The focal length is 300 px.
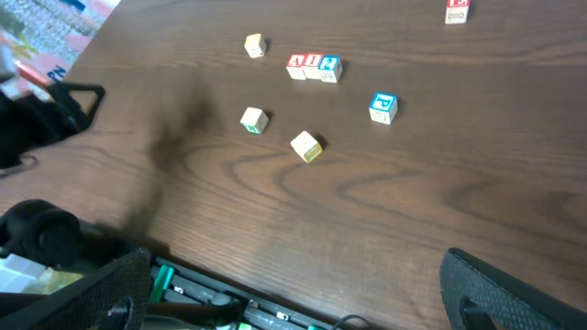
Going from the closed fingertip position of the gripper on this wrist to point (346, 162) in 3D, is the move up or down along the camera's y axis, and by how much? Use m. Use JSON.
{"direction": "up", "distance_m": 0.036}

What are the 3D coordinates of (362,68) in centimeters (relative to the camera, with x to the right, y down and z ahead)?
(12.0, -15.9, 49.5)

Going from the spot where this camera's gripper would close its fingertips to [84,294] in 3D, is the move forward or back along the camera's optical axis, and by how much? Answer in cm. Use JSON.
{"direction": "back", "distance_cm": 2.7}

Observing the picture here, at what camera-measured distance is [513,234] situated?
32.1cm

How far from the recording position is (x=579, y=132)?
34.3cm

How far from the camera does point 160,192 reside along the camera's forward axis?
52.9cm

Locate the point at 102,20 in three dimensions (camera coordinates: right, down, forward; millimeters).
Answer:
(-735, -558, 1150)

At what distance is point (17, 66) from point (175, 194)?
90.8 centimetres

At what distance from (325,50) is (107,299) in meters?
0.537

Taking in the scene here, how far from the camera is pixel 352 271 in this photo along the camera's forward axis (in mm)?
362

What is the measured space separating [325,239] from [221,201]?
0.595 ft

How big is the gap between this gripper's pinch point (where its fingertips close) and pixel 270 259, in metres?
0.326

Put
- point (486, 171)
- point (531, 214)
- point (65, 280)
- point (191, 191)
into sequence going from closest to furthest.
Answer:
1. point (531, 214)
2. point (486, 171)
3. point (65, 280)
4. point (191, 191)

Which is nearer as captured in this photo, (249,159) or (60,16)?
(249,159)

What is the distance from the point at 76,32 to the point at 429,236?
1.333 meters

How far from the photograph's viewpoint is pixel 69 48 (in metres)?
1.076

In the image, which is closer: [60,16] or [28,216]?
[28,216]

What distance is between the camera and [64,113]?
36.3cm

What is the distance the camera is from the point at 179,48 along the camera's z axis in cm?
71.9

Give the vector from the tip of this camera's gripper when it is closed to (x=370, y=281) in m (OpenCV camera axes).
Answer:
(0.094, 0.105, 0.255)

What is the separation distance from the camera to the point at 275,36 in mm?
611

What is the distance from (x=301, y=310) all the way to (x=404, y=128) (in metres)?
0.279

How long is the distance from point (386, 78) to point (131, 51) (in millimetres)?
682

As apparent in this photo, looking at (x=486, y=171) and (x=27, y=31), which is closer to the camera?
(x=486, y=171)

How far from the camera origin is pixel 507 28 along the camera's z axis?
0.433 m

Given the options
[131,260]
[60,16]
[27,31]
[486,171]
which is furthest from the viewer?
[60,16]

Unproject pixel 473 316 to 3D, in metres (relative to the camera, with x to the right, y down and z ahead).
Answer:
(0.049, 0.041, 0.078)
